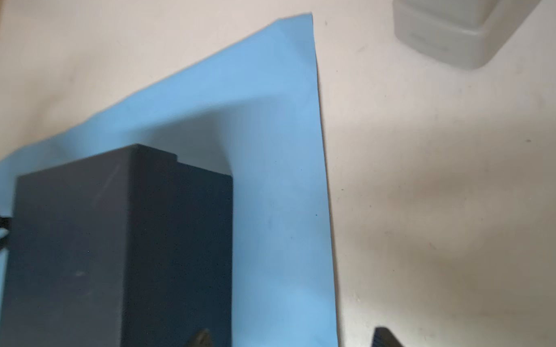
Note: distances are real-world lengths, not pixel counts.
I'm wondering how far the point at (122, 211) is from the point at (292, 63). Round it. Answer in a sentence.
My estimate is 0.13 m.

How far is it from the point at (144, 249) over to the point at (404, 70)? Round it. Answer in a sentence.
That's roughly 0.17 m.

need distance the point at (476, 204) to the point at (147, 91)
Round it. Tell me briefly.
Roughly 0.28 m in a straight line.

What depth would a depth sensor at the camera report for the point at (448, 105)? Round it. Answer in a sentence.
I'd estimate 0.14 m.

Which is the far one, the point at (292, 63) or the point at (144, 249)? Answer in a sentence.
The point at (292, 63) lies farther out.

Depth to the point at (147, 91), please. Round it. Answer in a sentence.
I'd estimate 0.27 m.

Distance from camera: which is greater, the point at (404, 70) or the point at (476, 204)? Tell me briefly.
the point at (404, 70)

From where this photo was taken, how far away is the point at (122, 211)? Round it. Tell me briefly.
Somewhere near 0.14 m.

